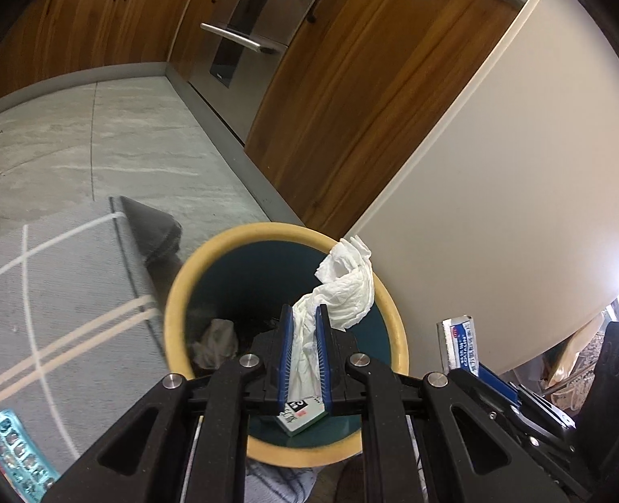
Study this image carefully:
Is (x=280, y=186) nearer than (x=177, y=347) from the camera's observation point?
No

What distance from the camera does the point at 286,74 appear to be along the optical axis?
47.3 cm

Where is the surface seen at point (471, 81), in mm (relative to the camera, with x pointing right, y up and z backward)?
(179, 188, -180)

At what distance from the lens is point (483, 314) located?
0.245 metres

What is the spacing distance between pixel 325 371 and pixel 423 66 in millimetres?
435

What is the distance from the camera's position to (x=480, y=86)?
0.173 metres

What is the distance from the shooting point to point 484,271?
0.235 m

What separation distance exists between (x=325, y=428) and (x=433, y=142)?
0.349 meters

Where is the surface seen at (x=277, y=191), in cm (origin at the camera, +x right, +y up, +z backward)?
(-8.1, 15.1, -61.3)

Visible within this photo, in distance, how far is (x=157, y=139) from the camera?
675mm

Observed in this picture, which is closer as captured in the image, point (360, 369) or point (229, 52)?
point (360, 369)

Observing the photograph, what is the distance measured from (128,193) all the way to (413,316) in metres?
0.688

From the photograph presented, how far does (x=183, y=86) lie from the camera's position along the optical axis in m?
0.864

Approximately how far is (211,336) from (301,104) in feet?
1.591

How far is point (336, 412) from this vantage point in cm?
6.2

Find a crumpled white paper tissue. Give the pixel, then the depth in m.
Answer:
(340, 289), 0.124 m

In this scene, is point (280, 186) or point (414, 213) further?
point (280, 186)

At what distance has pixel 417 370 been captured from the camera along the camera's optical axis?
332 millimetres
